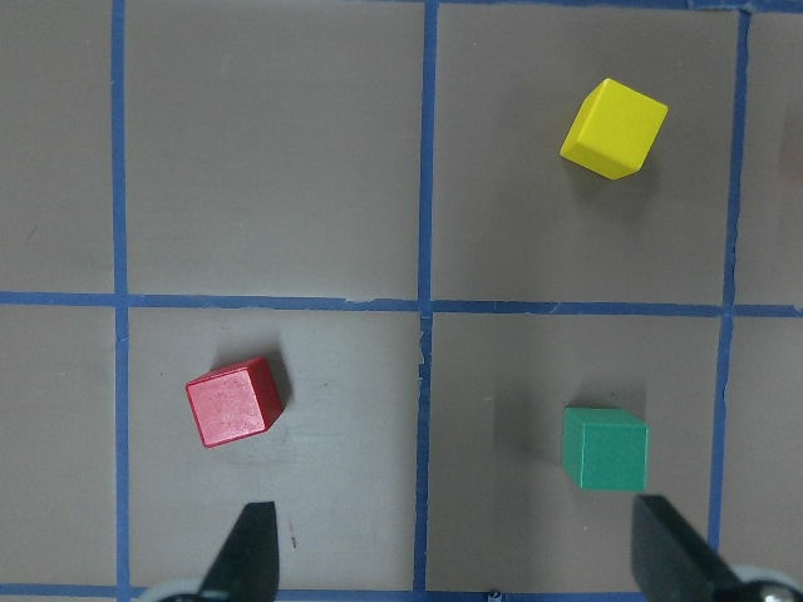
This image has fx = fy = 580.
Input: State whether the red block seen at 233,401 lies to the right or left of the green block seen at 605,448 as seen in the image.
Output: Left
Input: Horizontal direction for moving the yellow block seen at 612,129 to the red block seen at 233,401? (left/right)
Output: Left
Input: Up or down in the image: which way must the red block seen at 233,401 move to reach the yellow block seen at 612,129?
Output: Up
Input: is the yellow block seen at 612,129 down or up from the green block seen at 605,448 in the photo? one word answer
Output: Up
